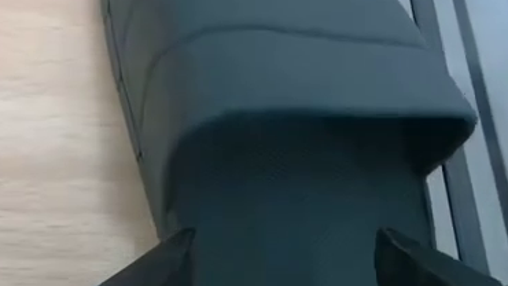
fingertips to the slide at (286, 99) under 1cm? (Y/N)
N

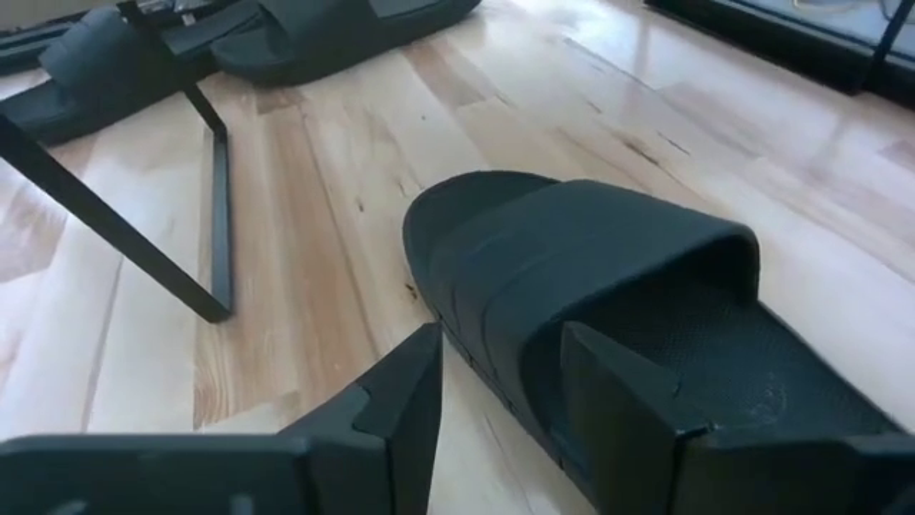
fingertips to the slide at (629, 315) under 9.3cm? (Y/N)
Y

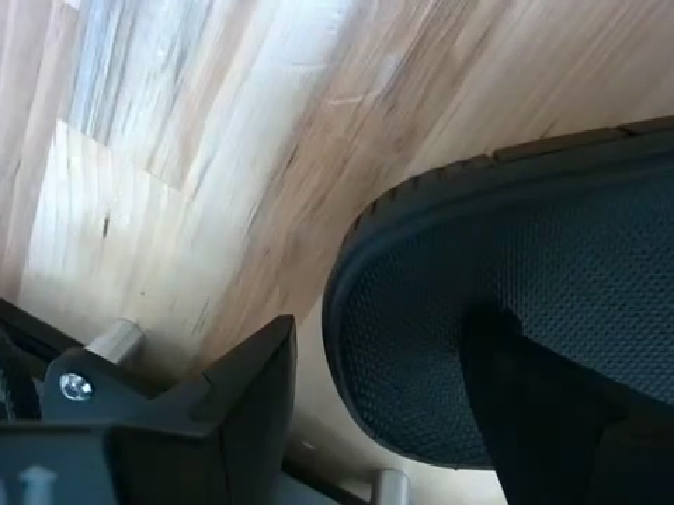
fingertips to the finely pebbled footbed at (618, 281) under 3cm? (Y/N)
N

